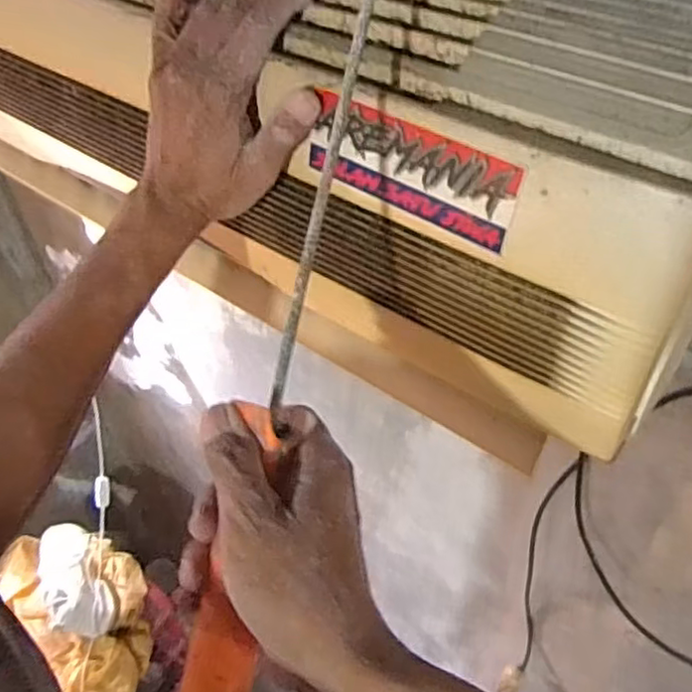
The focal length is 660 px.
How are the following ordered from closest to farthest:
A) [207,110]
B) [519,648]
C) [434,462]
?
1. [207,110]
2. [434,462]
3. [519,648]

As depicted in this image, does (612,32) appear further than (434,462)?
No

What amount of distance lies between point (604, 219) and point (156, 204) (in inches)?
9.77

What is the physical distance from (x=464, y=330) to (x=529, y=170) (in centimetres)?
10.6

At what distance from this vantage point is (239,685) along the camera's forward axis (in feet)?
0.930

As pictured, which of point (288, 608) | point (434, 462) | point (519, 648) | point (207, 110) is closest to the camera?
point (288, 608)

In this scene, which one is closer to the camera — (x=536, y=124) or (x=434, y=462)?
(x=536, y=124)

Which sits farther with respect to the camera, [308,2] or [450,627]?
[450,627]

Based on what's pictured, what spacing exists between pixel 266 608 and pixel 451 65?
0.856ft

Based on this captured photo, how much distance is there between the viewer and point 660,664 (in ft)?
2.566

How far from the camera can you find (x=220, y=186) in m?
0.379

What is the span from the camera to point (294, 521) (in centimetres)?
24.9

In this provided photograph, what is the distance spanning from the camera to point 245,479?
10.32 inches

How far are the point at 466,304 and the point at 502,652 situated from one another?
0.912 m

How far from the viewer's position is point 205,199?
38.6cm

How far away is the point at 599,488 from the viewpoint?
2.283 ft

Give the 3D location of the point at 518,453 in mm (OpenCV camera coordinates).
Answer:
(118, 73, 442)

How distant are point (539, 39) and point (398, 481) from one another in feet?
2.480

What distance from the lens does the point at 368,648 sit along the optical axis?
24.0cm

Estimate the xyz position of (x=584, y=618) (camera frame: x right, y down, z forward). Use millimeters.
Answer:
(318, 363, 859)

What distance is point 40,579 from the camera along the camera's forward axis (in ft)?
4.764

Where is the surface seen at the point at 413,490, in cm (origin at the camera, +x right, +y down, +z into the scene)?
(10.0, 21.3, 95.8)

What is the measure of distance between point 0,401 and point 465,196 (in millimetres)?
261
